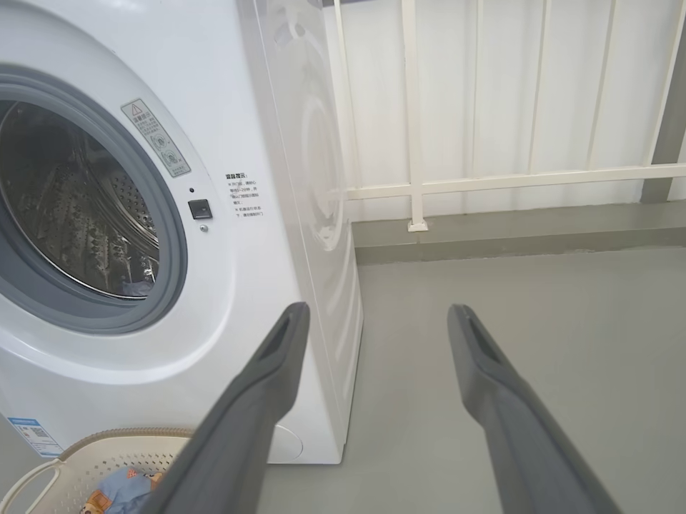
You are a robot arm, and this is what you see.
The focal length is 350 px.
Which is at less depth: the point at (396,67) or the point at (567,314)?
The point at (567,314) is nearer the lens.
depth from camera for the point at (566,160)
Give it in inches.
The depth is 45.9 inches.
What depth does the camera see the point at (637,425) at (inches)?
Maybe 21.3 inches.
